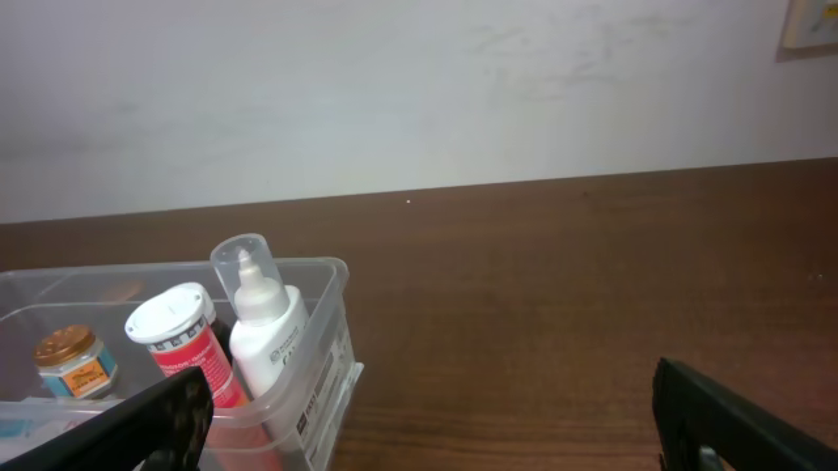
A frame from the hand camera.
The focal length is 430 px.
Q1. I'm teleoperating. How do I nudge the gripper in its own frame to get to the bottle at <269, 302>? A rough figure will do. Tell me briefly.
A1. Shift 8 cm left, 7 cm down and 13 cm forward.

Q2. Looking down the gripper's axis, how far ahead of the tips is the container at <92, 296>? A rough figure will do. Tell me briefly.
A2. That'd be 22 cm.

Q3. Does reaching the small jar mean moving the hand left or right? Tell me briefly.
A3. Left!

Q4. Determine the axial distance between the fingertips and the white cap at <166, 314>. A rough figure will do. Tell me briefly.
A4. Around 9 cm forward.

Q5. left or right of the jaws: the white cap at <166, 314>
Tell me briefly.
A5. For the white cap at <166, 314>, it's left.

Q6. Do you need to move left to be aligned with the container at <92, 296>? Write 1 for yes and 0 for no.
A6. 1

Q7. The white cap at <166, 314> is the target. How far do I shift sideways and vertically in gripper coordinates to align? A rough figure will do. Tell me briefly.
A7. It's 12 cm left and 5 cm down.

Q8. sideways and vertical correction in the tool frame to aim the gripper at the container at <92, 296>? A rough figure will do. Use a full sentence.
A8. It's 27 cm left and 12 cm down in the gripper's frame.

